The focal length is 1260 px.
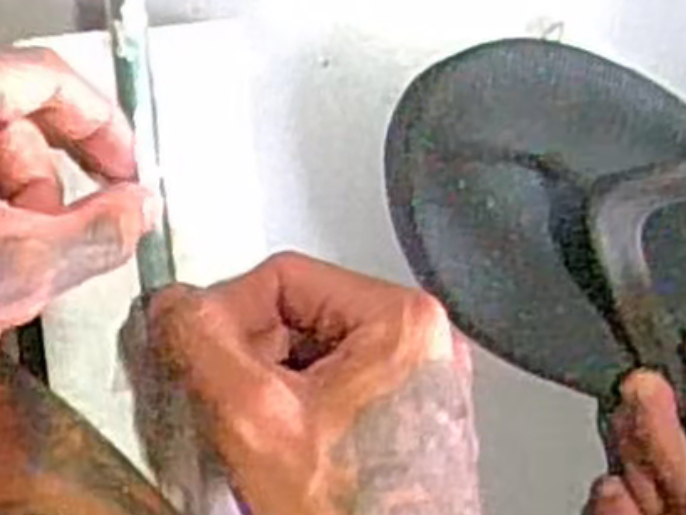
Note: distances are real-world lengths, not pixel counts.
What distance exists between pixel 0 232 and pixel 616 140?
0.21 m

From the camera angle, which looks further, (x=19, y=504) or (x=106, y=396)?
(x=106, y=396)

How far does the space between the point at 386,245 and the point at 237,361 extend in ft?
0.40

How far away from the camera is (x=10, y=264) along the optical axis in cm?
32.4

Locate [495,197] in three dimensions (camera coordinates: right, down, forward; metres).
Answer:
(0.053, -0.021, 0.439)

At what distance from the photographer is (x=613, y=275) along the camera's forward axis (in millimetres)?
437

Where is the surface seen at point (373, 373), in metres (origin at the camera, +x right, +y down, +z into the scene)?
(0.008, 0.031, 0.343)

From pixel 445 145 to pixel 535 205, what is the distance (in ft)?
0.12

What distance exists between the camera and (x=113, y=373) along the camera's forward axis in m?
0.40

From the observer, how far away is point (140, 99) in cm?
39.1

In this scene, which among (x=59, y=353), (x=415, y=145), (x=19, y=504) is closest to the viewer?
(x=19, y=504)

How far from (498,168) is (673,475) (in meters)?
0.12

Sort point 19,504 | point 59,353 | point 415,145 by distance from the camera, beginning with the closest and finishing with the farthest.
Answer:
point 19,504 → point 59,353 → point 415,145

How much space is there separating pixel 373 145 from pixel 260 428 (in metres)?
0.15

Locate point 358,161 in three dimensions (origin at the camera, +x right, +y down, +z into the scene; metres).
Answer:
(0.005, -0.034, 0.444)

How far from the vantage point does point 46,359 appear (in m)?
0.40

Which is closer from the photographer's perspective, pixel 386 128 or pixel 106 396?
pixel 106 396

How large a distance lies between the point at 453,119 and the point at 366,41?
0.134 feet

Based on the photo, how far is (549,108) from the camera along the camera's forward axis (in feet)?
1.43

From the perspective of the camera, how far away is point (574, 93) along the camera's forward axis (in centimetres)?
43.4

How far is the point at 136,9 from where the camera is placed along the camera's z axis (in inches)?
15.15

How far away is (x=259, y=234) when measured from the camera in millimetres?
425

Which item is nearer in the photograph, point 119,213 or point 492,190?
point 119,213
